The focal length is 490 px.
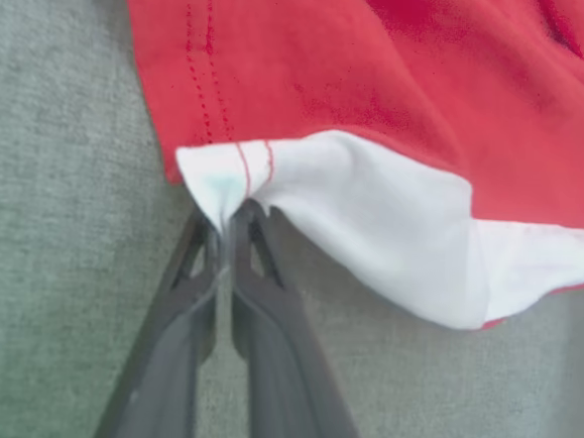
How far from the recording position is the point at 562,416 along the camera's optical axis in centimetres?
25.6

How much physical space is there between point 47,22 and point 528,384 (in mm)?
234

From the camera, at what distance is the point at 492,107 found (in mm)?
193

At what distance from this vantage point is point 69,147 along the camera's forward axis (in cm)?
9.1

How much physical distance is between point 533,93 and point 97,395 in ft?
0.62

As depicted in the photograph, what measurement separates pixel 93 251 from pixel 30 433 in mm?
35

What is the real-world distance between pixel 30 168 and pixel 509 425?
213mm

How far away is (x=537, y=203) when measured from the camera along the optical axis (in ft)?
0.71

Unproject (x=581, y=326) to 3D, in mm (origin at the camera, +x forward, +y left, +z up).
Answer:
(279, -151, -56)

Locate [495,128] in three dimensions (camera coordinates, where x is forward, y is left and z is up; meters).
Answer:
(0.195, -0.076, 0.034)

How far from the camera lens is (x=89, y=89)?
0.10 metres

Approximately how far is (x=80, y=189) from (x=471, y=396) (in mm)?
168

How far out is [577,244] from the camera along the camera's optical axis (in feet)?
0.76

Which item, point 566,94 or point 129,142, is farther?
point 566,94

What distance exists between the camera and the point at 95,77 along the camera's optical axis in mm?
96

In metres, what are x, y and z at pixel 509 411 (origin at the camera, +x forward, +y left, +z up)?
(0.218, -0.090, -0.080)

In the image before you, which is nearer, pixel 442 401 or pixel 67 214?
pixel 67 214

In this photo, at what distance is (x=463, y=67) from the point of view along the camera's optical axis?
182 mm

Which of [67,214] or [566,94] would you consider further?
[566,94]

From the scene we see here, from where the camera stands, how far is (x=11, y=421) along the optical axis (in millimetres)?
81
